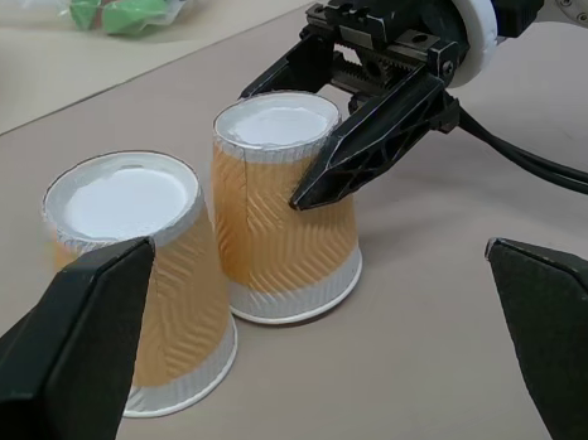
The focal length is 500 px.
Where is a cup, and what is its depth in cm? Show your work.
Pixel: (292, 262)
Edge pixels: (265, 95), (300, 320)
Apparent size = √((300 - 265)² + (320 - 95)²) = 228 px
Real size ≈ 9.9 cm
Distance from the camera = focal length · real size / apparent size = 500 · 9.9 / 228 = 21.7 cm
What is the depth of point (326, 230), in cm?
20.5
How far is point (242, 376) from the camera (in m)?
0.206
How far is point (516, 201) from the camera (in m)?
0.293
